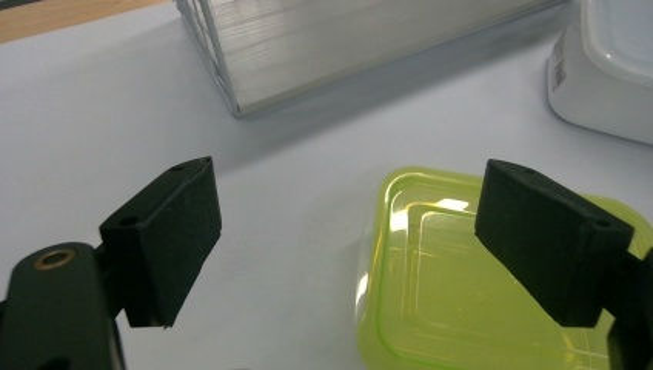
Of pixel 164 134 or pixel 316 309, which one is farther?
pixel 164 134

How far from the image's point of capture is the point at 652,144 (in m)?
0.265

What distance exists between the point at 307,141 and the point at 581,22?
230mm

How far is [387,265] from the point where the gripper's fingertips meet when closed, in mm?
88

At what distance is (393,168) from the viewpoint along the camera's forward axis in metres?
0.257

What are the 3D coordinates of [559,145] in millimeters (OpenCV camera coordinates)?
(192, -33, 273)

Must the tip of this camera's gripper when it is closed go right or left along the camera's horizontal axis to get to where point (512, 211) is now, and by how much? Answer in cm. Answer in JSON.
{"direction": "right", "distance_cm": 4.7}

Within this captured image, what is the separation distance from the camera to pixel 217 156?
0.258m

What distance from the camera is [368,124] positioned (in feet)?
0.912

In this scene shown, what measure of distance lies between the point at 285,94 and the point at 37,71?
0.226 m

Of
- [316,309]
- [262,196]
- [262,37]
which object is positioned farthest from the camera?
[262,37]

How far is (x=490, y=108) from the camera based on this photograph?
29.1cm

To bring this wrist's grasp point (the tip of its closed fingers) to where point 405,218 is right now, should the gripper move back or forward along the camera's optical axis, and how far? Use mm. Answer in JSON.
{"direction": "forward", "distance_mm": 81}

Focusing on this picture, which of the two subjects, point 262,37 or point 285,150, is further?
point 262,37

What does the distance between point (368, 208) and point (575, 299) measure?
16.5cm

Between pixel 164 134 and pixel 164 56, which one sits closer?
pixel 164 134

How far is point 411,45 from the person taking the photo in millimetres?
310

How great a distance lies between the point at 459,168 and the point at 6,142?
35.1 cm

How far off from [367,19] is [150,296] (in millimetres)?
324

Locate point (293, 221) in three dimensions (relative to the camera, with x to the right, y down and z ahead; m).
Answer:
(-0.023, 0.025, 0.232)

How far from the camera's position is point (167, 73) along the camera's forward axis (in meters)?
0.300

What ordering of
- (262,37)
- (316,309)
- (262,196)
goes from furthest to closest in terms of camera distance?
(262,37) → (262,196) → (316,309)

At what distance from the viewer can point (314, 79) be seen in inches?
11.17

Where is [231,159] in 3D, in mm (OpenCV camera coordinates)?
(-73, -20, 256)

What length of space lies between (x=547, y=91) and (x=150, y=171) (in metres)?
0.346

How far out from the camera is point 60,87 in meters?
0.288

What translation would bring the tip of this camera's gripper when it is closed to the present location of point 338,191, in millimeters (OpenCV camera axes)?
(4, 10, 137)
